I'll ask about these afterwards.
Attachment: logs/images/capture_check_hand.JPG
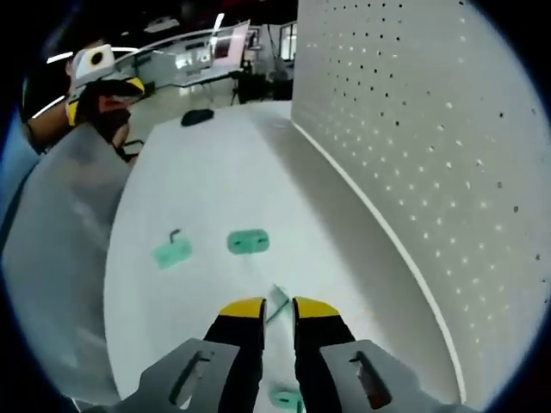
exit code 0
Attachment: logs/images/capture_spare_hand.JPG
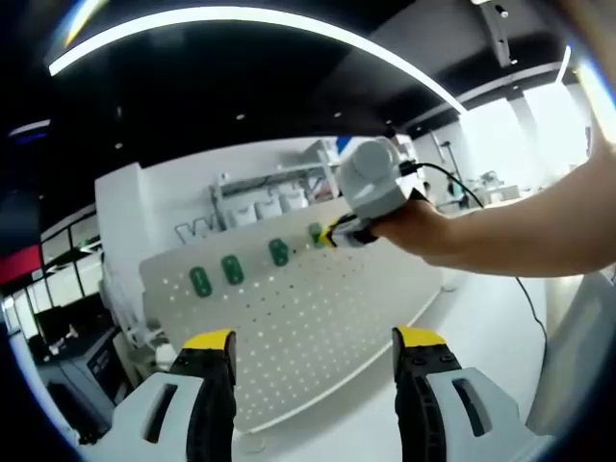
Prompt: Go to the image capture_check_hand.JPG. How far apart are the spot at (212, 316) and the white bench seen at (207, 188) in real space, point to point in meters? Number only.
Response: 0.178

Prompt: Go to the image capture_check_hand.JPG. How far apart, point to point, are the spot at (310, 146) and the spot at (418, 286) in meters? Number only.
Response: 0.305

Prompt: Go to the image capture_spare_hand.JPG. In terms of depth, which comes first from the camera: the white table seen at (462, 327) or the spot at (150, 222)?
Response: white table seen at (462, 327)

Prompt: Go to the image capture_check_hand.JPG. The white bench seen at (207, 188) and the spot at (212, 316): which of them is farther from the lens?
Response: white bench seen at (207, 188)

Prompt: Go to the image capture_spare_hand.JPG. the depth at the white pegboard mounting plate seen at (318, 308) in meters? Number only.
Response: 0.342

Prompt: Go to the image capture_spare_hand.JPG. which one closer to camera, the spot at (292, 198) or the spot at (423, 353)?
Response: spot at (423, 353)

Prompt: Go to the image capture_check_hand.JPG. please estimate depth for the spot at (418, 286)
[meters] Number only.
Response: 0.160

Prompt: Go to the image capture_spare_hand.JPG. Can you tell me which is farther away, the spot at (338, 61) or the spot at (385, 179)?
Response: spot at (338, 61)

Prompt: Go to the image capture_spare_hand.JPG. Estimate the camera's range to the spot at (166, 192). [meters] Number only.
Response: 2.209

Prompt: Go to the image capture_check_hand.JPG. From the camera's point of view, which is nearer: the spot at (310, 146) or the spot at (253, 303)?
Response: spot at (253, 303)

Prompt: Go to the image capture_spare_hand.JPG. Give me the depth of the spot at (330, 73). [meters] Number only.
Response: 1.961

